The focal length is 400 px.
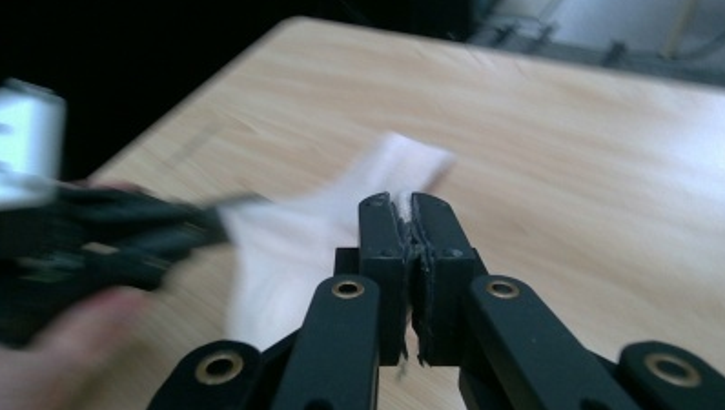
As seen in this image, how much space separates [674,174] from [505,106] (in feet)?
0.443

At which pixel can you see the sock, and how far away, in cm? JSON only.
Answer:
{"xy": [294, 252], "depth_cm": 29.3}

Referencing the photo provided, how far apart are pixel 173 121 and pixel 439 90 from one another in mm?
301

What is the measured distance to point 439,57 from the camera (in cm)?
41.2

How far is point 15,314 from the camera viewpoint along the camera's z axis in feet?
0.513

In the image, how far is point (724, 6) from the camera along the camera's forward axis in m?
1.260

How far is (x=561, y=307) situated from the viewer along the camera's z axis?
229 mm

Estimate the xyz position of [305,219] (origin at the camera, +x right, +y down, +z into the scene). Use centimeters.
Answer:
(-4.5, 1.1, 31.2)

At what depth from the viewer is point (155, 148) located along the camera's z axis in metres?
0.431

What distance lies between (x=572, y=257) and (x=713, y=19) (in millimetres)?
1552

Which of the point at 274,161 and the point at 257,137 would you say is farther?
the point at 257,137

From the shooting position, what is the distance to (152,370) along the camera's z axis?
0.877 feet

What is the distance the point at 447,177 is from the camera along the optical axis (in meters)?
0.310

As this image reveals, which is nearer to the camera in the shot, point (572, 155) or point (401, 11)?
point (572, 155)

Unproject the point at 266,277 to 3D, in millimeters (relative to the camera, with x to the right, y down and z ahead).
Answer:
(-68, 52, 286)

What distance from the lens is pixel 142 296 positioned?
18.8 cm

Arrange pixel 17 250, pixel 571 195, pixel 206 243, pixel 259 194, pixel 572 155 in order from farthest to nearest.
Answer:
pixel 259 194, pixel 572 155, pixel 571 195, pixel 206 243, pixel 17 250

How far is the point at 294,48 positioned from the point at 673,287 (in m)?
0.449
